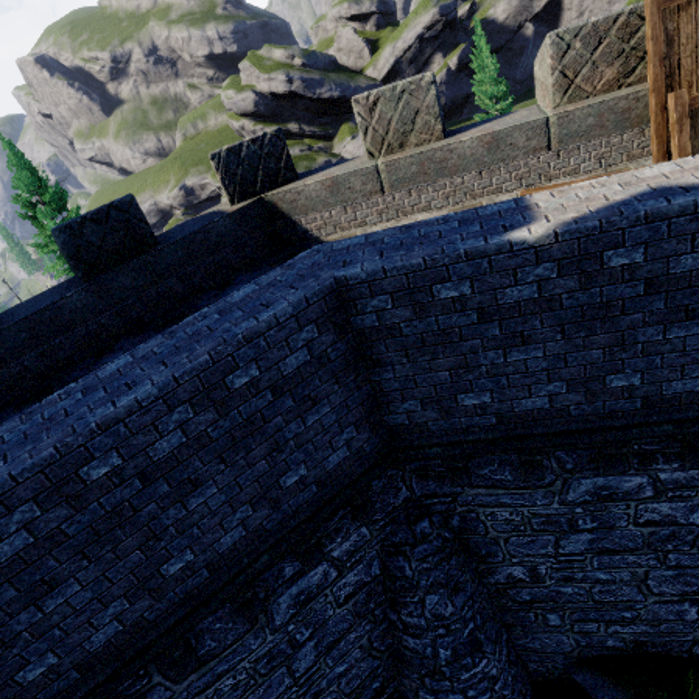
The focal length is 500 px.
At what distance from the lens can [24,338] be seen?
733 centimetres

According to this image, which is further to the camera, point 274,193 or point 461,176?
point 274,193

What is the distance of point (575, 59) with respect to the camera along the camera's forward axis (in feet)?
24.7

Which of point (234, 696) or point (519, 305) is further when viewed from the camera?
point (234, 696)

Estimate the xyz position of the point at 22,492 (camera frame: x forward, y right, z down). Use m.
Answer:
(4.08, -2.76, 1.21)

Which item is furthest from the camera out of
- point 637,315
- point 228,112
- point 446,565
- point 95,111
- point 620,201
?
point 95,111

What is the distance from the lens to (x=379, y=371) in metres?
5.94

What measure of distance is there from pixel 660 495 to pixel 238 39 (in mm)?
81597

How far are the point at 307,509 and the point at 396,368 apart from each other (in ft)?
6.68

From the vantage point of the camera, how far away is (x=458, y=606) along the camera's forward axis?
27.3ft

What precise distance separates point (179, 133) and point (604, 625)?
244ft

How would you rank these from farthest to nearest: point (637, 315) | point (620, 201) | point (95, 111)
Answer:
1. point (95, 111)
2. point (637, 315)
3. point (620, 201)

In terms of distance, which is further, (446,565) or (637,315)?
(446,565)

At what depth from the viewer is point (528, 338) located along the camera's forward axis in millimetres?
5421

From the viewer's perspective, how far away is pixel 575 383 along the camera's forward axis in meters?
5.68

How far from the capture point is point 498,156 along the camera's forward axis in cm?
815

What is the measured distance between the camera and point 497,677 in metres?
8.94

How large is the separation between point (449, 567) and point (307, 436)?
4.11 metres

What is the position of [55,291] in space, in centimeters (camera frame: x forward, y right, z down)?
(786, -477, -94)

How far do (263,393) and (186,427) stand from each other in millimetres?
856

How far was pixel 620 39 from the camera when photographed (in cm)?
734

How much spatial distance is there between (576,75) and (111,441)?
8.12 metres

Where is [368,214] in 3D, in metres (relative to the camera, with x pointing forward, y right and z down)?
(8.97, 0.32, -2.44)
